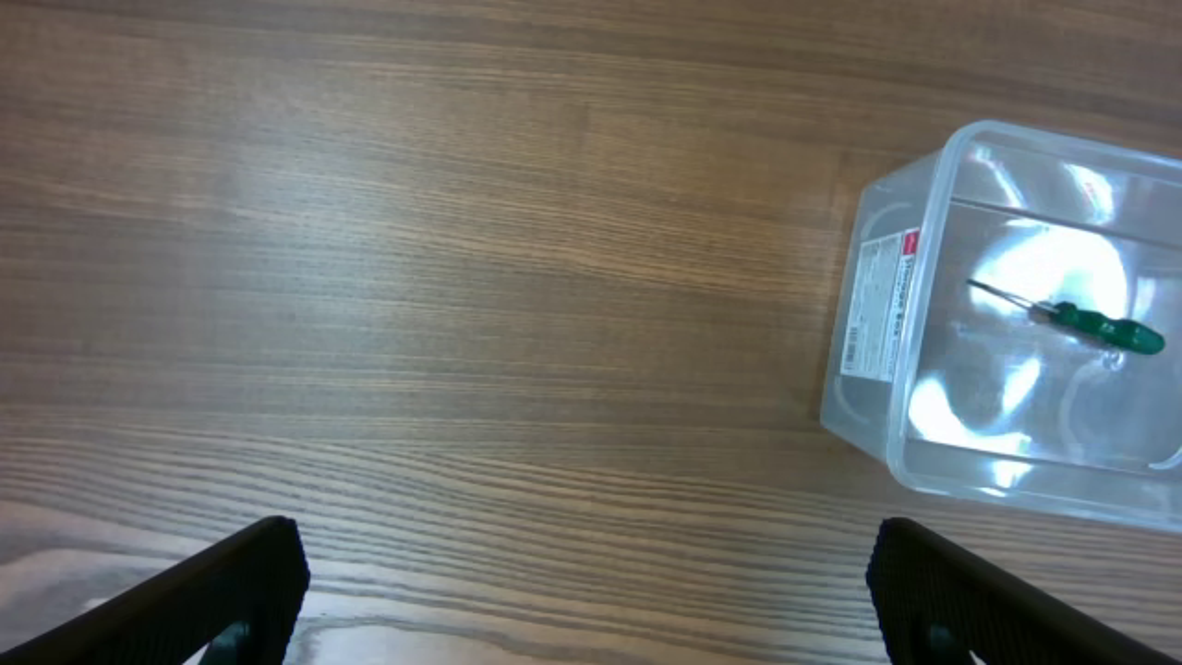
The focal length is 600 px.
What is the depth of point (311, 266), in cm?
35.3
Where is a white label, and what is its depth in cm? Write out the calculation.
Pixel: (889, 252)
Edge pixels: (866, 378), (890, 236)
Span in pixels = √((890 − 866)² + (378 − 236)²) = 144 px
Actual span ≈ 8.1 cm
Depth = focal length × actual span / span in pixels = 600 × 8.1 / 144 = 33.8 cm
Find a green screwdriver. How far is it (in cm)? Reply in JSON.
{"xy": [1131, 335], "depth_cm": 39.8}
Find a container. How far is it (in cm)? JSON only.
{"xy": [1011, 414], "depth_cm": 40.3}
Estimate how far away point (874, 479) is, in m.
0.395
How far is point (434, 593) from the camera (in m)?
0.370
